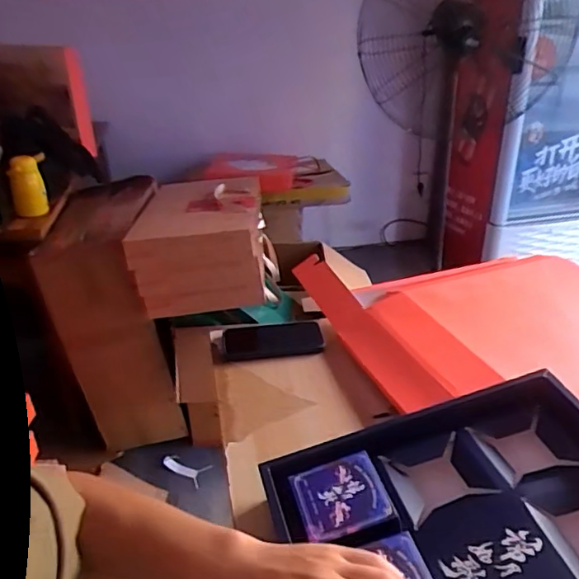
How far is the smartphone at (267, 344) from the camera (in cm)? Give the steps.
Opposite edges: (221, 346), (323, 337)
Real size across the line of sight ≈ 15.8 cm
Size in the image = √((323 − 221)² + (346 − 337)²) = 102 px
Focal length ≈ 560 px
Depth = focal length × real size ÷ size in the image = 560 × 15.8 ÷ 102 = 86.7 cm
